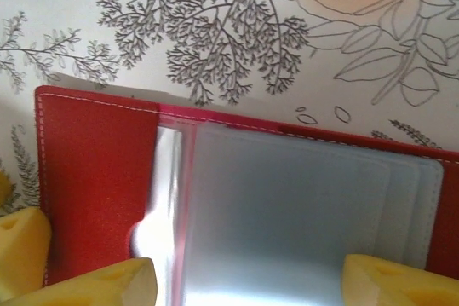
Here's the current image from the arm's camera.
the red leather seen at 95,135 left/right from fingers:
left by 5.7 cm
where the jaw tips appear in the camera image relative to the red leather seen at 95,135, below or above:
below
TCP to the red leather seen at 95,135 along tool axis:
4.6 cm
